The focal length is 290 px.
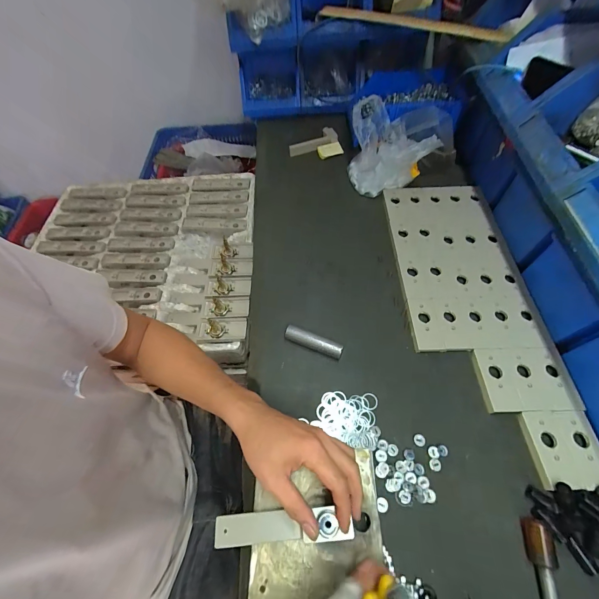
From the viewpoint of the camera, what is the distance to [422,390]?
0.440m

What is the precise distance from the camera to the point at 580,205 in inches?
14.59

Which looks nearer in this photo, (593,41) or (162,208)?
(593,41)

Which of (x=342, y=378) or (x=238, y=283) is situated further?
(x=238, y=283)

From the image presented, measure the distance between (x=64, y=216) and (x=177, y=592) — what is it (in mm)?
837

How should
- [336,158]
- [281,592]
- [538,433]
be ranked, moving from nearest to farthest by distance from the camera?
[281,592] < [538,433] < [336,158]

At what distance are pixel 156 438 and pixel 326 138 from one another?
725mm

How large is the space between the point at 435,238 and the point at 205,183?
0.587m

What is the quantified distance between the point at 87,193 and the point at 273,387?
2.554 ft

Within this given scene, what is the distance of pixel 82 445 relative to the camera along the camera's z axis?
0.268m

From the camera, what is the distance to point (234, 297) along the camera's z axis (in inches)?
23.15

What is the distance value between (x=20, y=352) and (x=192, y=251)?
0.482 m

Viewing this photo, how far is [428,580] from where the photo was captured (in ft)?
1.089

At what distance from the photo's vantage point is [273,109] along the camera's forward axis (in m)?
0.780

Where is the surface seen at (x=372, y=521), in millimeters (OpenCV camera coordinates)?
(85, 261, 344)

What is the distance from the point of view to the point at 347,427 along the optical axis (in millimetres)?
415

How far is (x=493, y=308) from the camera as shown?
0.496 metres

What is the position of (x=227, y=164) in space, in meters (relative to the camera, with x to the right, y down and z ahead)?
(-0.280, -0.522, 1.139)

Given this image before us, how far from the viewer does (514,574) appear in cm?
33.3

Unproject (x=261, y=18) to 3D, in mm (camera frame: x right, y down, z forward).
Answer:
(-77, -573, 599)

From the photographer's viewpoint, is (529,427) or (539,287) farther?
(539,287)

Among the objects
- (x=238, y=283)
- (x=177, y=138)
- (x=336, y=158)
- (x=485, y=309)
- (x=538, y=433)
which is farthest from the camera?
(x=177, y=138)

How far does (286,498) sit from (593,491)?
0.382 meters
